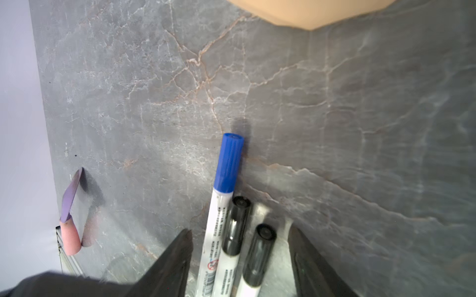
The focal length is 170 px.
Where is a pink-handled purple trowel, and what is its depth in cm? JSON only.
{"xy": [71, 238], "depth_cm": 33.5}
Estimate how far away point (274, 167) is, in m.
0.098
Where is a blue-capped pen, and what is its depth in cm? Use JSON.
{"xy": [229, 162], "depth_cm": 10.0}
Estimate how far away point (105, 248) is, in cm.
28.4
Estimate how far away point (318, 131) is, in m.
0.083
